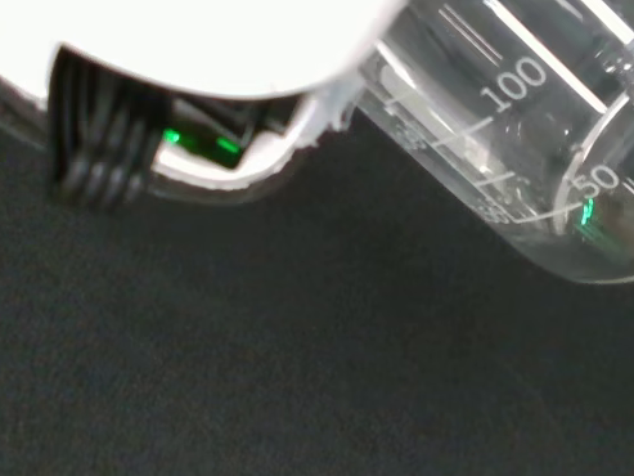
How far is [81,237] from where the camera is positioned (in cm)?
24.1

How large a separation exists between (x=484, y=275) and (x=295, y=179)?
0.071 metres

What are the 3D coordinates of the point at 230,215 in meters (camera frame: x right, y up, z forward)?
(-0.027, 0.007, 0.247)

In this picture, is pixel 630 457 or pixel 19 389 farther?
pixel 630 457

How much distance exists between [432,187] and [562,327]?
0.217 ft

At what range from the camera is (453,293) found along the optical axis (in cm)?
26.0

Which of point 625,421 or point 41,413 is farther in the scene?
point 625,421

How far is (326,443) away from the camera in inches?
10.04

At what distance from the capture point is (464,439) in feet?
0.861

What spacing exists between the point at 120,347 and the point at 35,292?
30 millimetres

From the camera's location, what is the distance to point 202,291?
247 millimetres

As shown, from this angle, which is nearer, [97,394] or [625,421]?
[97,394]

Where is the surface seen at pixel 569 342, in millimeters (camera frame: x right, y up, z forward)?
(86, -36, 267)

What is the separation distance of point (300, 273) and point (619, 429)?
0.124 meters

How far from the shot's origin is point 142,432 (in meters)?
0.246

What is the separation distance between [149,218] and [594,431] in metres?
0.166

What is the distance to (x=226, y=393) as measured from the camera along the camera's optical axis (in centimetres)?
24.9

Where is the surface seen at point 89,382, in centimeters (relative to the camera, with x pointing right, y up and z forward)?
(-6.9, -4.4, 24.3)

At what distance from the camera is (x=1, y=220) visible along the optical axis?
237mm

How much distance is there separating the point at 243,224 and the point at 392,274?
5.1 centimetres

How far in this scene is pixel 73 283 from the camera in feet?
0.790
